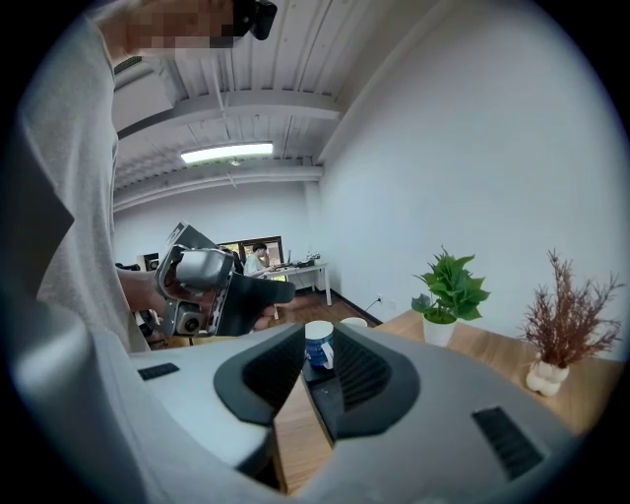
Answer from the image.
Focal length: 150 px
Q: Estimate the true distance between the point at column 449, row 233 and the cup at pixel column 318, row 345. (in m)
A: 1.108 metres
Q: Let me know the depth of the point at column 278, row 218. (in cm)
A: 324.3 centimetres
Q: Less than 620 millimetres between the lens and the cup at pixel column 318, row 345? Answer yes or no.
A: yes
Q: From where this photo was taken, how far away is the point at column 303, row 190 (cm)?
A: 329.1 centimetres
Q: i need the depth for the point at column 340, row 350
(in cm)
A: 9.4 centimetres
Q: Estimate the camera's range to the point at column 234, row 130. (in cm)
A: 171.8 centimetres
